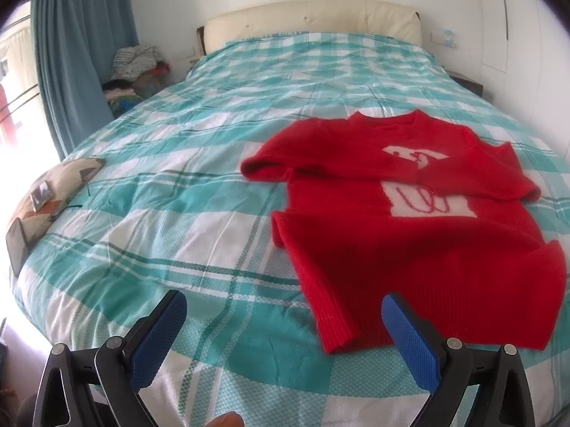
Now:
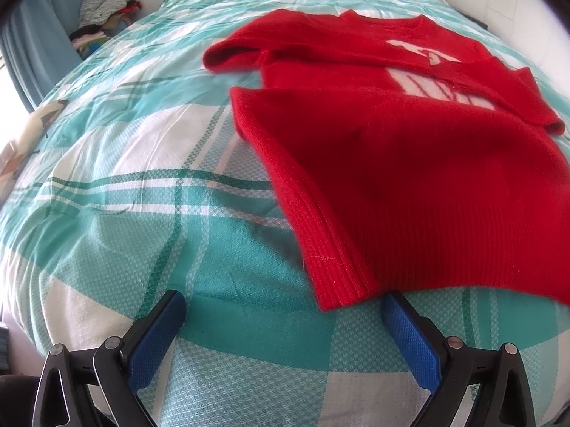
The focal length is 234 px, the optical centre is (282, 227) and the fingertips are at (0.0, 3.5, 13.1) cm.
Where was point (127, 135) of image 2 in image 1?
[184, 228]
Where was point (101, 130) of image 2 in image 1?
[155, 213]
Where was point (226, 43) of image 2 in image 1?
[258, 157]
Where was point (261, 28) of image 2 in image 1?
[285, 143]
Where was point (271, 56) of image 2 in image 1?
[294, 173]
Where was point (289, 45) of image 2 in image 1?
[308, 163]
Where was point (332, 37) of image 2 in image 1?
[341, 148]
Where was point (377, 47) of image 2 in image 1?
[376, 158]
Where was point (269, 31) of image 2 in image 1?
[292, 145]
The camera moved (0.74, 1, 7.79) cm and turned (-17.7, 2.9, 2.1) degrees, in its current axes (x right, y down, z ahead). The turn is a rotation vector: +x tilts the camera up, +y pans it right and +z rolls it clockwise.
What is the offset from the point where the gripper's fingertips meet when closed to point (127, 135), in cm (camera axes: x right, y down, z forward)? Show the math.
Same point in image 1: (184, 228)
Lens distortion: too large to triangulate
Depth ≈ 17.2 cm
Right of the camera ≈ -14.5 cm
Down from the camera ≈ -8.6 cm
Offset = (right, down, depth) - fingertips = (-14.5, -8.6, 17.2) - (0.0, 3.5, 13.1) = (-14.5, -12.1, 4.1) cm
Between the fingers? no
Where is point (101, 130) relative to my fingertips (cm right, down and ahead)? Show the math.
Same point in image 1: (155, 213)
Lens distortion: too large to triangulate
Depth ≈ 18.9 cm
Right of the camera ≈ -20.5 cm
Down from the camera ≈ -11.0 cm
Offset = (right, down, depth) - fingertips = (-20.5, -11.0, 18.9) - (0.0, 3.5, 13.1) = (-20.5, -14.5, 5.8) cm
Between the fingers? no
